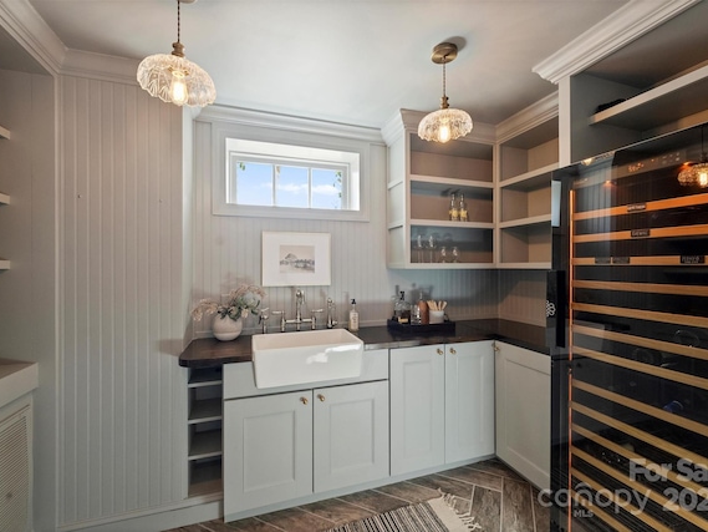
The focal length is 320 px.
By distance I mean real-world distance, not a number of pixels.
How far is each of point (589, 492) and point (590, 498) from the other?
0.02 m

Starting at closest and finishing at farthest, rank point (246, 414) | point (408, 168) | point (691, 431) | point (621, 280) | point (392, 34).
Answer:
point (691, 431)
point (621, 280)
point (392, 34)
point (246, 414)
point (408, 168)

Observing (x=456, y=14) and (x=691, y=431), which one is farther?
(x=456, y=14)

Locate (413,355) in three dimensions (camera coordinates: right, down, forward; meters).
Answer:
(0.37, 0.56, 1.97)

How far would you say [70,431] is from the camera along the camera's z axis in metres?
1.58

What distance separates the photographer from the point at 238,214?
2.18 meters

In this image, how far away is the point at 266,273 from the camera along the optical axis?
2.23 metres

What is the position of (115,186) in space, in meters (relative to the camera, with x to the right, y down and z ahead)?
(-1.22, -0.41, 1.65)

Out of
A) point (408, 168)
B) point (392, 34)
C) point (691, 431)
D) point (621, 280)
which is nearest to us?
point (691, 431)

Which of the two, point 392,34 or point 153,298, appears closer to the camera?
point 392,34

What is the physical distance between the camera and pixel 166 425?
5.55ft

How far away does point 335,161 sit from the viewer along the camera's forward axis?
2.51 meters

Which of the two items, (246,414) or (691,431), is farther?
(246,414)

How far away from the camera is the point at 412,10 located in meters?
1.28

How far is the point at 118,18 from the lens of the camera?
135cm

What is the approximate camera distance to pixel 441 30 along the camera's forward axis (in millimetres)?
1387

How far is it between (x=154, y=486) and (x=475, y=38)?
8.90ft

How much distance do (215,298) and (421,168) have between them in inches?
71.7

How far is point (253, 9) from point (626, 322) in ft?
6.24

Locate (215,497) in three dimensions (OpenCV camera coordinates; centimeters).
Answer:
(-75, 126, 174)

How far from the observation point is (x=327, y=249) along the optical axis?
2.37 meters

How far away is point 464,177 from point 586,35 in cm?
128

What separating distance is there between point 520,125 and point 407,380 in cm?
189
